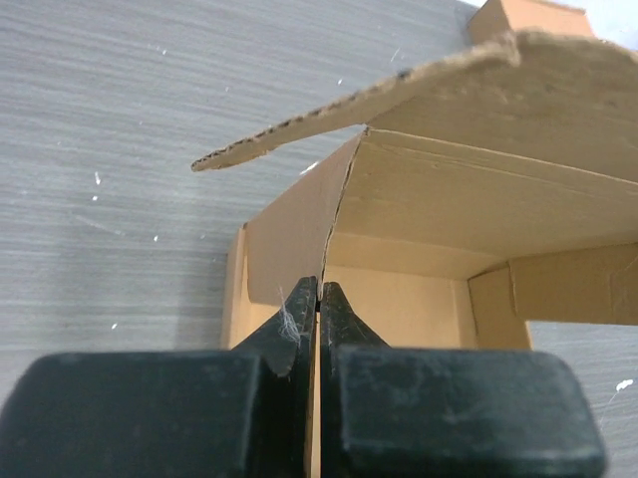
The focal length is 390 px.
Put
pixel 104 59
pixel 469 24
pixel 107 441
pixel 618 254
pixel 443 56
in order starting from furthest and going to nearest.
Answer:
pixel 469 24
pixel 443 56
pixel 104 59
pixel 618 254
pixel 107 441

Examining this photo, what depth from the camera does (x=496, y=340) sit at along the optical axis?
1.185ft

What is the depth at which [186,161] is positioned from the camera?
0.341m

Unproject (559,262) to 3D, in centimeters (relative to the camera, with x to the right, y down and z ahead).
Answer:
(18.5, 1.6, 29.8)

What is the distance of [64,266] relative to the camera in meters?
0.281

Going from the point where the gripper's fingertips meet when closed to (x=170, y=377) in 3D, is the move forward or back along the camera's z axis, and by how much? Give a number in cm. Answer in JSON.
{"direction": "back", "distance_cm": 11.6}

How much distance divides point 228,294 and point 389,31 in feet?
1.320

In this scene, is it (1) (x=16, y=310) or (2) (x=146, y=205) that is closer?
(1) (x=16, y=310)

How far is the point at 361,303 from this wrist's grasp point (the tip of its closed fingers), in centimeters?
21.2

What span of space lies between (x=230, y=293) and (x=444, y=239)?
160mm

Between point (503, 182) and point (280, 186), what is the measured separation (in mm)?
230

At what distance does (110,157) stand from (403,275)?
0.914 ft

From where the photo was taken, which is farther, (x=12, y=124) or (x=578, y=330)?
(x=578, y=330)

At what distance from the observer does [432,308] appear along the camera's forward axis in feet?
1.239

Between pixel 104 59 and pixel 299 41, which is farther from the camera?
pixel 299 41

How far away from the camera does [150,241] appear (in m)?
0.309

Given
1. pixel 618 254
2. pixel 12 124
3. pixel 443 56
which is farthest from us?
pixel 443 56

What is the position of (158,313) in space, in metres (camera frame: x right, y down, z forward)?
(-0.123, 0.055, 0.295)

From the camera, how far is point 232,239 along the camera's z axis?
335 mm

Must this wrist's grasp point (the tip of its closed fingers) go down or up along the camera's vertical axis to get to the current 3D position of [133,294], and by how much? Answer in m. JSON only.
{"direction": "down", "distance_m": 0.023}

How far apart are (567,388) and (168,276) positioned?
30.7cm

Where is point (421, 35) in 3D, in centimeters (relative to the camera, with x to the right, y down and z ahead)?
(13.7, -27.7, 52.0)

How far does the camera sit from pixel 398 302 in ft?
1.204

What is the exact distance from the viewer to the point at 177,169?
336 millimetres

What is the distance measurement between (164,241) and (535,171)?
0.265 m

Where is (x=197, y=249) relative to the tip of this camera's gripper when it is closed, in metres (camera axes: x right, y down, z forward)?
(-0.098, -0.010, 0.172)

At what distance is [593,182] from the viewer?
0.168 m
